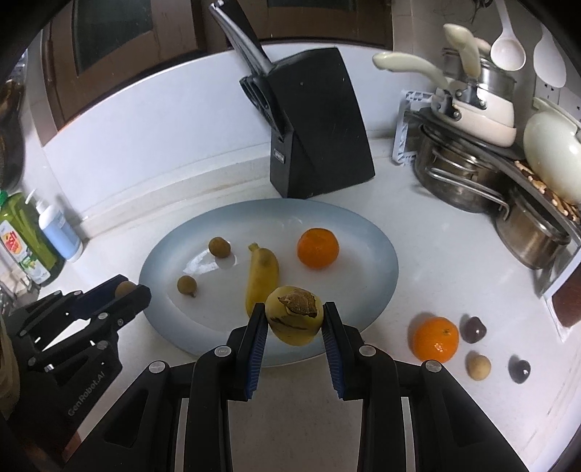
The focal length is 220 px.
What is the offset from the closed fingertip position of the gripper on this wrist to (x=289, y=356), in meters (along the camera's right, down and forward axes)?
(-0.005, 0.055, 0.047)

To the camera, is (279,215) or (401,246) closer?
(401,246)

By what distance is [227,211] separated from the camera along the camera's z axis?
31.1 cm

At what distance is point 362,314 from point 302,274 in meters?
0.08

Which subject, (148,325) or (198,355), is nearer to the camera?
(198,355)

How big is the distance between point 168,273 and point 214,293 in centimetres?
7.9

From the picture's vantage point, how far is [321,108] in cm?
24.6

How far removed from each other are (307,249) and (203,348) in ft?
0.48

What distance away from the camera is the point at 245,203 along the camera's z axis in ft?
1.03

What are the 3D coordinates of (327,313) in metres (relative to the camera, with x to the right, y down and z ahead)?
(0.016, 0.030, 0.103)

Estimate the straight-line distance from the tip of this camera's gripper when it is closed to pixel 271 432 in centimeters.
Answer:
12.2

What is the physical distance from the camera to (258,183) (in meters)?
0.40

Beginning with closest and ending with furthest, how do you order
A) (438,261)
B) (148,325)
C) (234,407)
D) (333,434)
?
1. (333,434)
2. (234,407)
3. (148,325)
4. (438,261)

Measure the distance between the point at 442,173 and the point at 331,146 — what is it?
17.5 cm

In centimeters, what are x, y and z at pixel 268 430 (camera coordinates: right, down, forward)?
(-2.2, 15.5, 14.5)

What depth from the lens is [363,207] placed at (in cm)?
33.1

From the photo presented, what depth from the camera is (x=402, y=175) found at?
39.4cm

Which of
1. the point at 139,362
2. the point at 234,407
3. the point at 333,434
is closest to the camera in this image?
the point at 333,434

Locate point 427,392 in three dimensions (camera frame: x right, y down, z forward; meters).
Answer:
(0.041, 0.044, 0.049)

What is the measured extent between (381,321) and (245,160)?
1.105 ft

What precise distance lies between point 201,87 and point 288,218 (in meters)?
0.26

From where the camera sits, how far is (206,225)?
0.30 meters

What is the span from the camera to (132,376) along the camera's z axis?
0.17 metres

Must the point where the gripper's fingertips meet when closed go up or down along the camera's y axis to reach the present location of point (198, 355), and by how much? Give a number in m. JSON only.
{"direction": "down", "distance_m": 0.060}

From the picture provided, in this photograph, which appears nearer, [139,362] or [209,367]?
[209,367]

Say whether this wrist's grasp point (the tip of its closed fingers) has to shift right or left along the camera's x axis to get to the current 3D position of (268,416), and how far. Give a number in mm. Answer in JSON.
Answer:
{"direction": "left", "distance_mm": 23}

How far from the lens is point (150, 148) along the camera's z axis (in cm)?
30.5
